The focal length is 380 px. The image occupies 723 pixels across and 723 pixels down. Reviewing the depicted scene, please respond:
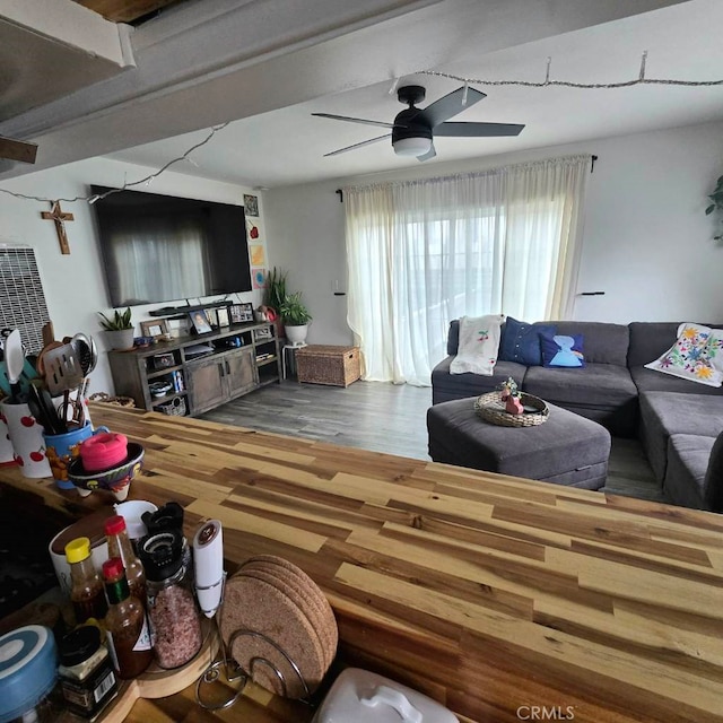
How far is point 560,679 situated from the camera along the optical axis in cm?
47

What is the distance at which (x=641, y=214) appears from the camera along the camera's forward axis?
336cm

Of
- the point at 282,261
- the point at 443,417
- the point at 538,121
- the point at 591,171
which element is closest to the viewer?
the point at 443,417

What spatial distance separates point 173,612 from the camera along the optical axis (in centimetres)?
58

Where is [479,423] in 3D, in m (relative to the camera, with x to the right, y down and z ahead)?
(0.67, 0.35, 2.20)

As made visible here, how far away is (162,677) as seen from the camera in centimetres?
57

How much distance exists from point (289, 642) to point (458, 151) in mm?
3927

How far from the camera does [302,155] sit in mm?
3361

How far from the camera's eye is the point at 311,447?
1.07 meters

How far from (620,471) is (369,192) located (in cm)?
350

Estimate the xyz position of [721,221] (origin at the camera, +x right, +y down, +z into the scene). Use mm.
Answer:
(2940, -1140, 3141)

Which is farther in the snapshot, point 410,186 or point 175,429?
point 410,186

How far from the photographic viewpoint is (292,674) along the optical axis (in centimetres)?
55

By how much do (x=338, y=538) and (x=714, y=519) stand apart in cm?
73

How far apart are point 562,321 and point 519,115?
71.1 inches

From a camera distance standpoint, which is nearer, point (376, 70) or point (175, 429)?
point (376, 70)

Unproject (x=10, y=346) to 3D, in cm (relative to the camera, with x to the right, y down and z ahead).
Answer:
(-86, -4, 94)

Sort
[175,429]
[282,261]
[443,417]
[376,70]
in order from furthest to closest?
[282,261] → [443,417] → [175,429] → [376,70]

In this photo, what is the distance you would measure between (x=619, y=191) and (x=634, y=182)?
116mm

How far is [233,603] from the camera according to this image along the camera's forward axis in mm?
566

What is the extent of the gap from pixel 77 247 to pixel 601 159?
14.6ft

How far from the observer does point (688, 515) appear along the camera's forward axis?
753mm
